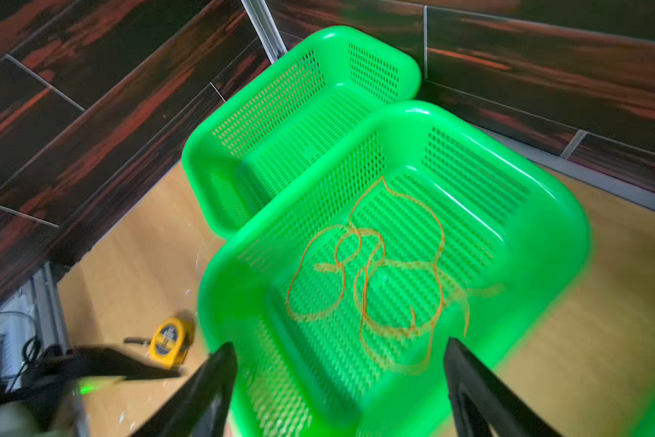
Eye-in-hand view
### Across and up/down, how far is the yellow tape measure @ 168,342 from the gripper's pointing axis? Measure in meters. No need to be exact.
Left 0.26 meters / down 0.25 meters

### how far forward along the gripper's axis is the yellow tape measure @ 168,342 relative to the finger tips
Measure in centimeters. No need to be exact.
About 19 centimeters

